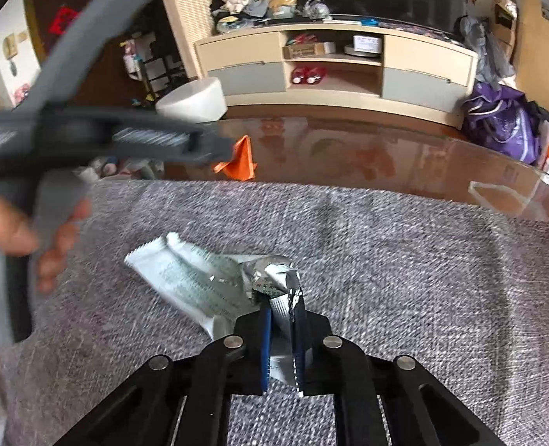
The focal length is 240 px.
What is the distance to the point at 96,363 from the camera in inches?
4.33

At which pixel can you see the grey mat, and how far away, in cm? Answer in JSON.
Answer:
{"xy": [397, 262], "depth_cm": 13.2}

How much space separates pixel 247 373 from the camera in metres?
0.064

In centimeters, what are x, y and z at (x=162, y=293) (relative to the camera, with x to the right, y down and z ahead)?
(-7.3, 4.4, 13.9)

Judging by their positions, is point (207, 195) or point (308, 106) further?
point (308, 106)

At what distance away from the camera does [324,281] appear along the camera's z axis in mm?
133

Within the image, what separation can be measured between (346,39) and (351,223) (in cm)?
130.8

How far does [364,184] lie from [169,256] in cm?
15.6

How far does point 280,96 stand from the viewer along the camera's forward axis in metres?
1.193

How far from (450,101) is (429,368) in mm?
1308

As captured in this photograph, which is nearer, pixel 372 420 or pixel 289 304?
pixel 372 420

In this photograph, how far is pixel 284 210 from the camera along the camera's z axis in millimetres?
172

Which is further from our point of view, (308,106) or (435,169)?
(308,106)

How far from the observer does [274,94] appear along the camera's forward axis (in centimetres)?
119.5

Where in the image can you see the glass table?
(358, 153)

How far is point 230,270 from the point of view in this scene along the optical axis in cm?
14.2

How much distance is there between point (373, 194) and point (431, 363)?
0.124 m

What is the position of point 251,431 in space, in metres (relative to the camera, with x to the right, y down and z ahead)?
(-0.012, 0.101, 0.084)

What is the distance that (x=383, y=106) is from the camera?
1.043 m
